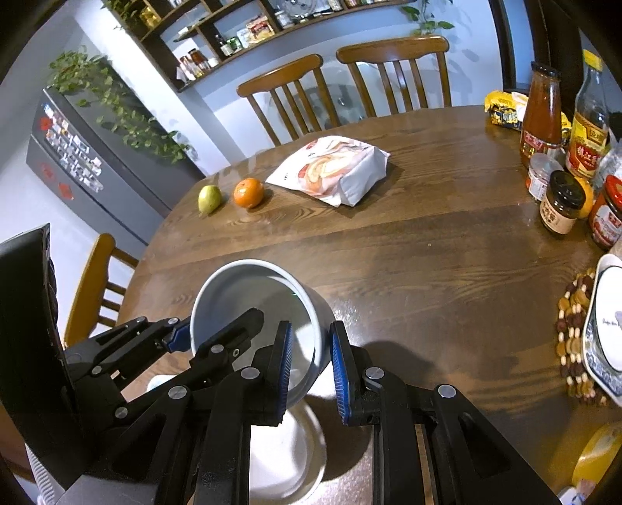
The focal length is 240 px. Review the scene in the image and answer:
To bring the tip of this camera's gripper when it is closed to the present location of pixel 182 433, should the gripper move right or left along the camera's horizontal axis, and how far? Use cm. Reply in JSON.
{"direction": "left", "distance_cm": 3.8}

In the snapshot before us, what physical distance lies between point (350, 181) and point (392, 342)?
21.3 centimetres

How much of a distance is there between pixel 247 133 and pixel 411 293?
1486mm

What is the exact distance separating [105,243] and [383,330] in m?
0.862

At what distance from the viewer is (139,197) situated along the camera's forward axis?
3.411 feet

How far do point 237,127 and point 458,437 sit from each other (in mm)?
1632

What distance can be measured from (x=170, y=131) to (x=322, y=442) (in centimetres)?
160.4

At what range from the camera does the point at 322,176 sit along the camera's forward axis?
0.333 m

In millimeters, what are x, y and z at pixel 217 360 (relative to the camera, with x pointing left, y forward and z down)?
(41, 96, 42)

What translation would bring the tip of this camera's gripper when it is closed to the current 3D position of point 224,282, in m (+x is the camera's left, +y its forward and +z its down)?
(0.054, 0.014, -0.026)

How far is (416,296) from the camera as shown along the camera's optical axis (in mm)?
245

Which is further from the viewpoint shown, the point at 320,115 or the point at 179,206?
the point at 320,115

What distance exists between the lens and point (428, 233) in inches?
10.85

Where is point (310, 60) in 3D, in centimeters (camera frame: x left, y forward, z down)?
(-0.7, 75.3, -89.2)

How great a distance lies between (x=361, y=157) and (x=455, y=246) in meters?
0.174

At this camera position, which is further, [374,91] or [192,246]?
[374,91]

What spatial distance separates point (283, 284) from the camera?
14.1cm

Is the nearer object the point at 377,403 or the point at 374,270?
the point at 377,403

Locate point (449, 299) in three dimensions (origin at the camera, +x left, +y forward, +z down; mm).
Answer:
(-152, 226, 36)

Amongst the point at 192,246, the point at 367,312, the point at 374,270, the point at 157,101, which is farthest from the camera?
the point at 157,101

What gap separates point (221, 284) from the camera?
0.470 feet

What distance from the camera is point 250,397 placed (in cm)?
6.9

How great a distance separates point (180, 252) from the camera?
49.8 cm

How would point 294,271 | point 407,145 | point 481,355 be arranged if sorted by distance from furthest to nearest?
point 407,145
point 294,271
point 481,355

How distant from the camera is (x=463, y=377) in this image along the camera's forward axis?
0.180 meters

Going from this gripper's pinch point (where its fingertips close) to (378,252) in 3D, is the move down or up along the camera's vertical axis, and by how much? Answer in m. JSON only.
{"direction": "up", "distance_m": 0.053}

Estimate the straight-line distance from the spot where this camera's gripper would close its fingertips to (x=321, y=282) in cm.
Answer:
17.7
